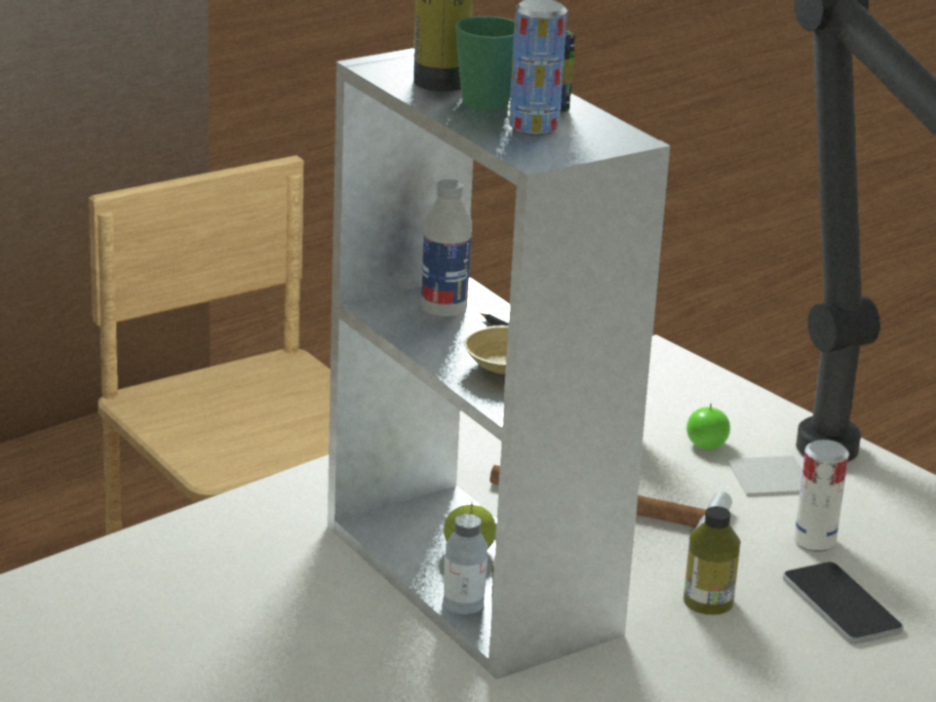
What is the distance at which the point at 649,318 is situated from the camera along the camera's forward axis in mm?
2411

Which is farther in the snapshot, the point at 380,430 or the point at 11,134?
the point at 11,134

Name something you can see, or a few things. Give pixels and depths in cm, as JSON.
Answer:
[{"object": "bottle", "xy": [465, 566], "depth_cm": 256.1}]

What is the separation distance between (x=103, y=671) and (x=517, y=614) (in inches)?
18.27

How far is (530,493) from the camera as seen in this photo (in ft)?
7.93

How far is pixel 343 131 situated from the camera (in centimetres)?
253.6

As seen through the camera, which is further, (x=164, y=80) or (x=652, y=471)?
(x=164, y=80)

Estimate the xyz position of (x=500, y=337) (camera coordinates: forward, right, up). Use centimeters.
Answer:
(254.1, 3.7, 1.5)

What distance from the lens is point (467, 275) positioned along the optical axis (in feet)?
8.57

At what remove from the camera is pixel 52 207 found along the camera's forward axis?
15.355ft

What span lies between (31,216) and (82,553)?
6.787ft

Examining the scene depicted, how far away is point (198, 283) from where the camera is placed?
4071 millimetres

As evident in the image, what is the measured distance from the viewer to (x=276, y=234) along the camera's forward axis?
162.49 inches

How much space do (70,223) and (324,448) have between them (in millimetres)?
1094

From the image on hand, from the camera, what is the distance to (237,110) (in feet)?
22.02

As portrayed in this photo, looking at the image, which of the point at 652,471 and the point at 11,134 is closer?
the point at 652,471

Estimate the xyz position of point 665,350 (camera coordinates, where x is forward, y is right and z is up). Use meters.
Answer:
(3.276, 0.289, 0.001)

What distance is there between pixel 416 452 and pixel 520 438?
1.436ft
